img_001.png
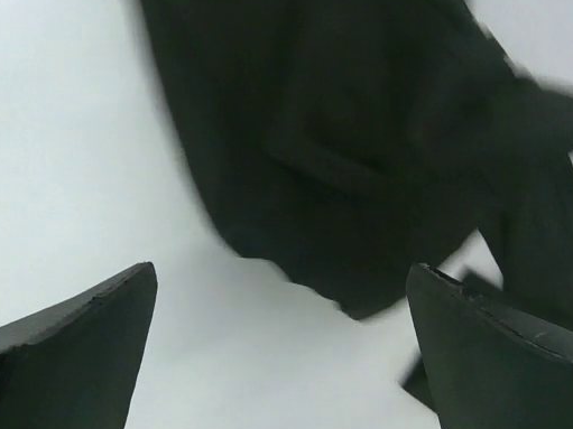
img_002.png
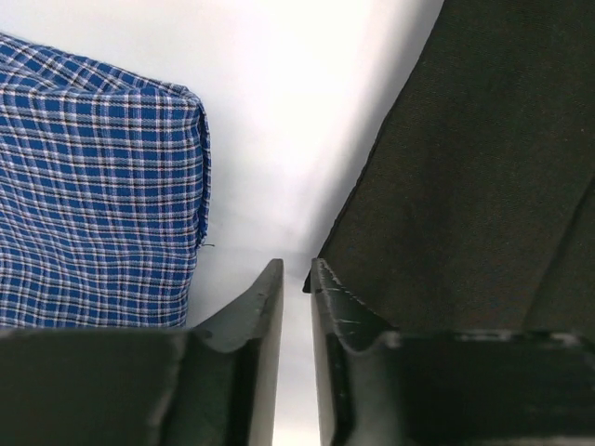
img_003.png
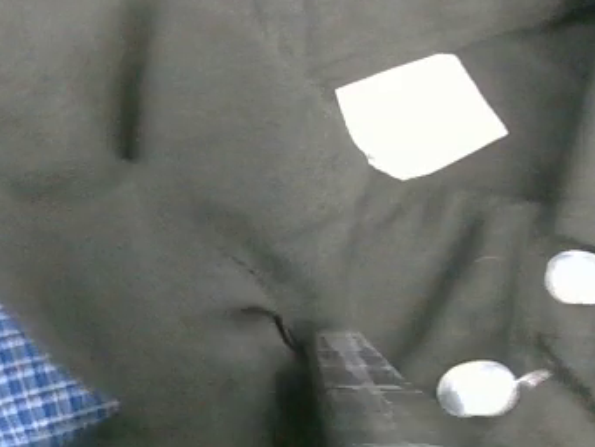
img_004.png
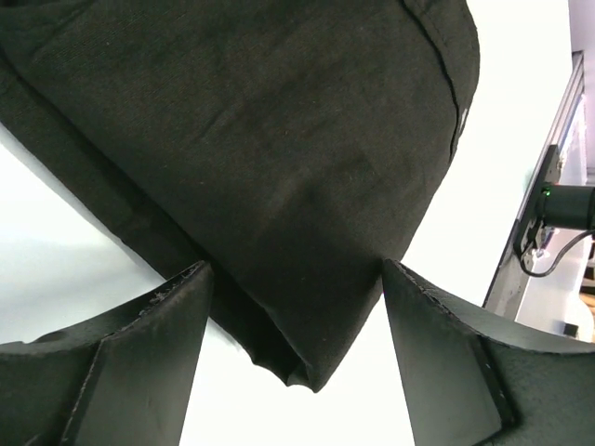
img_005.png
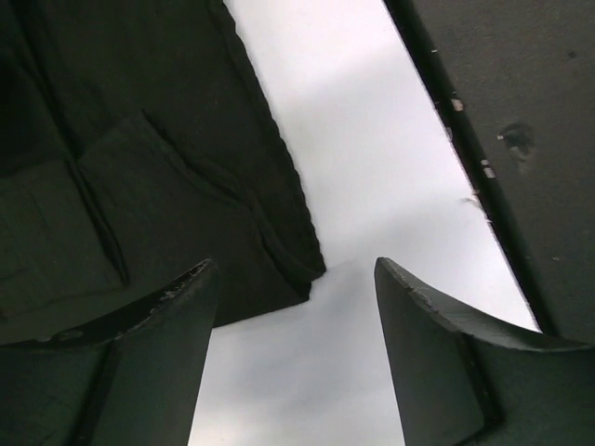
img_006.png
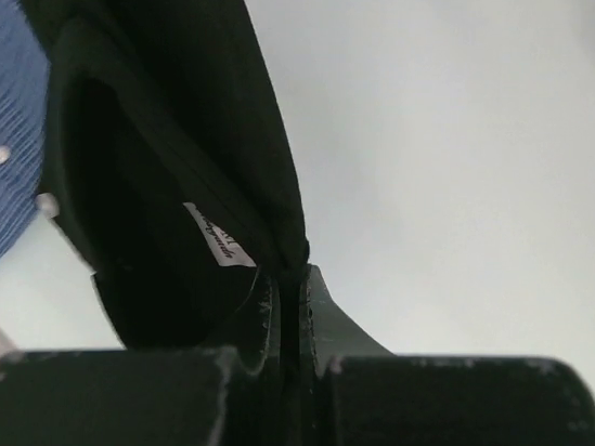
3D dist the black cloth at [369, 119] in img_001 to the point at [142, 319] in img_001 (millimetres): 230
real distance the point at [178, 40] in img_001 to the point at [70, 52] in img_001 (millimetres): 77
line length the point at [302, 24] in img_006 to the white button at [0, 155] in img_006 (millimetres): 283
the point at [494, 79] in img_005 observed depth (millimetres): 133
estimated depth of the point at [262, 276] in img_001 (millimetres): 318
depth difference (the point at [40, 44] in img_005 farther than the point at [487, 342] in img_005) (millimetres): 95
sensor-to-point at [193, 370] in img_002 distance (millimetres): 37
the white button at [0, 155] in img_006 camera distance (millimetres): 365
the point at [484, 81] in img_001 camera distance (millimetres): 326
